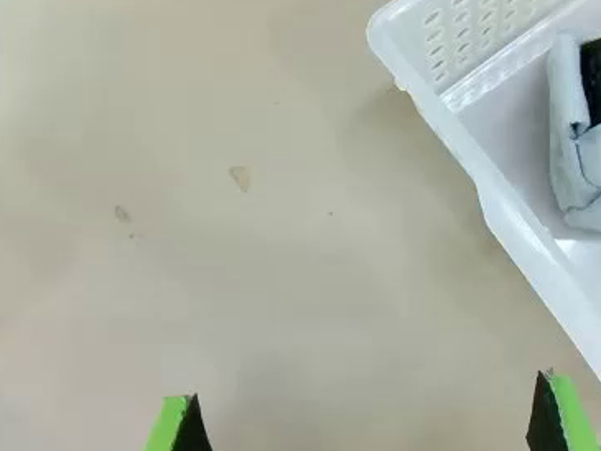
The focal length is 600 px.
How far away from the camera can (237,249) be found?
26.1 cm

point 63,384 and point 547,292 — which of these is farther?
point 63,384

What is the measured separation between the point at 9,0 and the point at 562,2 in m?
0.305

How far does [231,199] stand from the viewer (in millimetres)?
264

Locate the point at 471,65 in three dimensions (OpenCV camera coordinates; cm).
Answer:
(7.3, -6.9, 24.1)

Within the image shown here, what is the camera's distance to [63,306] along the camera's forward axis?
27.7 cm

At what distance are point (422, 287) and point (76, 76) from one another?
0.204 metres

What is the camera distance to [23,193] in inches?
11.46

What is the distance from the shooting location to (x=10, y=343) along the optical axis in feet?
0.927

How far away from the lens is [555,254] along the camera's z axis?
163mm

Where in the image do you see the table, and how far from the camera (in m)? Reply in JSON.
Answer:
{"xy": [223, 147], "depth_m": 0.268}

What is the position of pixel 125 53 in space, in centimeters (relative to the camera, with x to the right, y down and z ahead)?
(-8.9, -8.7, 28.7)

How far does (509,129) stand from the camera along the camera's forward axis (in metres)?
0.240

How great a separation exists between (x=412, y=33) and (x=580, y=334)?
0.356 feet

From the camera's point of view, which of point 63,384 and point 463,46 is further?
point 63,384

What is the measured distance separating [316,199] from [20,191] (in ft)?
0.522

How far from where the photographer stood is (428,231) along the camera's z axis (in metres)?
0.244

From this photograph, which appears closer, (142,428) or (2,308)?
(142,428)

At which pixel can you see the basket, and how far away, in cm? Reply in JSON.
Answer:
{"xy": [534, 0], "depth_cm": 22.2}
